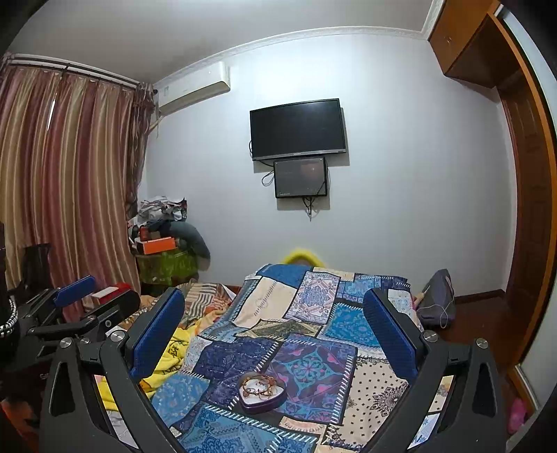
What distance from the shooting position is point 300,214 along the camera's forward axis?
1678 millimetres

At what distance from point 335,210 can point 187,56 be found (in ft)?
7.06

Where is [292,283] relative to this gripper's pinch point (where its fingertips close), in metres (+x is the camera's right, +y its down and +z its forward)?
(0.094, 0.202, 0.824)

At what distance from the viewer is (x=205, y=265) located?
2.04 metres

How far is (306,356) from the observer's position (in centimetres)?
46.1

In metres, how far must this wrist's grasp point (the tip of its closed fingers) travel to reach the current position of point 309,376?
0.41

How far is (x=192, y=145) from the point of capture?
1894mm

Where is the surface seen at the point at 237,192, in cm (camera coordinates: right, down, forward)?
(-29.1, -33.0, 181.4)

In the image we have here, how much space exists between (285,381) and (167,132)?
95.05 inches

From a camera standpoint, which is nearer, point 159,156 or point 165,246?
point 165,246

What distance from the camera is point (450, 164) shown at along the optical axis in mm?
1203

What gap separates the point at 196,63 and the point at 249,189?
1605mm

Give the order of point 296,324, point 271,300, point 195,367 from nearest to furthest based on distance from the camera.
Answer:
point 195,367, point 296,324, point 271,300

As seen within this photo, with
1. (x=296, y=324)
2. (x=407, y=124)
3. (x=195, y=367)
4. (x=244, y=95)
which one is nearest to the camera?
(x=195, y=367)

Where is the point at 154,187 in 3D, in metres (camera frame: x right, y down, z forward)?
(-1.310, -0.484, 2.113)

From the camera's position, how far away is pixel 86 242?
1.36 metres

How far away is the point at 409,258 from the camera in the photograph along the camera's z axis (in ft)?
4.72

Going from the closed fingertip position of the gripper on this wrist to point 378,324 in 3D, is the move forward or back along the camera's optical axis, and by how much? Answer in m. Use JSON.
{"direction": "back", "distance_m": 0.029}

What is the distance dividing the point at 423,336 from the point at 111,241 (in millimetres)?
2151

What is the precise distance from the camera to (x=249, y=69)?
1591mm

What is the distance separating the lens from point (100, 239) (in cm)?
148.3

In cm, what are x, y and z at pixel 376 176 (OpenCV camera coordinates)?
(78.5, -40.8, 143.9)

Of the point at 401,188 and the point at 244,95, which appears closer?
the point at 401,188

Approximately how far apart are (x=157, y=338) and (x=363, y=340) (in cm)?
67.4

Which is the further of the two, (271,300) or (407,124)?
(407,124)

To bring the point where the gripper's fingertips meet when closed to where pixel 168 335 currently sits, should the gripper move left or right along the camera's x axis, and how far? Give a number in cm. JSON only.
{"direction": "left", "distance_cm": 5.5}

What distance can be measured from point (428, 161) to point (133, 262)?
267.7 cm
